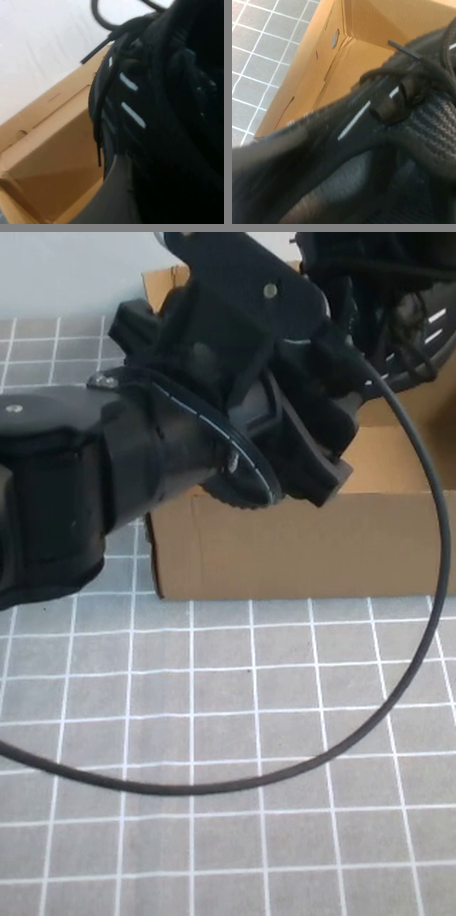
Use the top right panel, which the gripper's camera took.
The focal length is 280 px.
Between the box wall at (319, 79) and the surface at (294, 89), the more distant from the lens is the box wall at (319, 79).
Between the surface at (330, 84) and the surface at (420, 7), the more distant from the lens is the surface at (330, 84).
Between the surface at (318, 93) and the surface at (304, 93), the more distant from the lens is the surface at (318, 93).
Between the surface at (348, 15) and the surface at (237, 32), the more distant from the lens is the surface at (237, 32).
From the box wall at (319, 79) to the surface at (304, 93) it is 49 mm.
